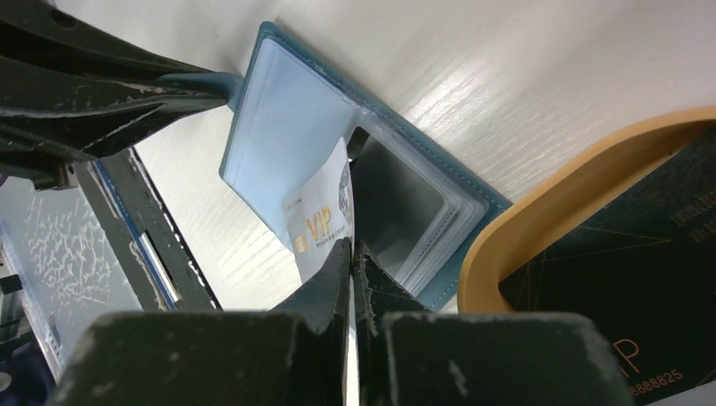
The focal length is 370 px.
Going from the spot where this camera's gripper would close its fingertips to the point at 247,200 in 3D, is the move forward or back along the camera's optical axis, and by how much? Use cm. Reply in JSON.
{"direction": "forward", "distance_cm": 7.0}

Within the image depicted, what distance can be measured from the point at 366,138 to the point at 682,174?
4.23 inches

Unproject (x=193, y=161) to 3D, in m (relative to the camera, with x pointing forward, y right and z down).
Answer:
(0.262, -0.117, -0.031)

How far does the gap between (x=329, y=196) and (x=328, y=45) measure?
74mm

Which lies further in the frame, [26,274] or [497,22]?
[26,274]

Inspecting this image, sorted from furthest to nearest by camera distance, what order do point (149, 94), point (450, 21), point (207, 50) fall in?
point (207, 50) → point (149, 94) → point (450, 21)

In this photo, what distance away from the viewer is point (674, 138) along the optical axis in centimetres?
10.1

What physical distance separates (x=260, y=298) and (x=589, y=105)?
216 millimetres

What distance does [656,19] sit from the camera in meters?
0.11

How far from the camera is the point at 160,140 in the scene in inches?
11.03

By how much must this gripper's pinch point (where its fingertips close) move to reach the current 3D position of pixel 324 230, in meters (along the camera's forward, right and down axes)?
(0.022, -0.013, -0.005)

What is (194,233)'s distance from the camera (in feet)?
0.92

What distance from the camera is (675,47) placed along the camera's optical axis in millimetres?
108

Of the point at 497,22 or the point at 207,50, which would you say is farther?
the point at 207,50

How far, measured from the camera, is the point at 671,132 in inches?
3.85

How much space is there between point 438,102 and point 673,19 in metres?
0.07

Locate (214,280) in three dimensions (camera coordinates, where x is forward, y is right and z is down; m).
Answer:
(0.279, -0.109, 0.058)

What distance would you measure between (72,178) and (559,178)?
0.765 ft

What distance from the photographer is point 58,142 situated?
0.17 metres

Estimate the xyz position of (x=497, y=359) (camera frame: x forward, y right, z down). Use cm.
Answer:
(3.1, 1.2, 1.3)

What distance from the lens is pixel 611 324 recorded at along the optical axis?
0.12 m

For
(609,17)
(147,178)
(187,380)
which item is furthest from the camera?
(147,178)

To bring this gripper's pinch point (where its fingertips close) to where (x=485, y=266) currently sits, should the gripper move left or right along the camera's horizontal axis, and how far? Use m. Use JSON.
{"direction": "right", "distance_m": 0.045}

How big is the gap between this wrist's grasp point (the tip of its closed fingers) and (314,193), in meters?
0.04

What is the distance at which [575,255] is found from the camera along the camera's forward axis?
0.404 ft

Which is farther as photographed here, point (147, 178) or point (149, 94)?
point (147, 178)

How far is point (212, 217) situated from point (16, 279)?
0.59m
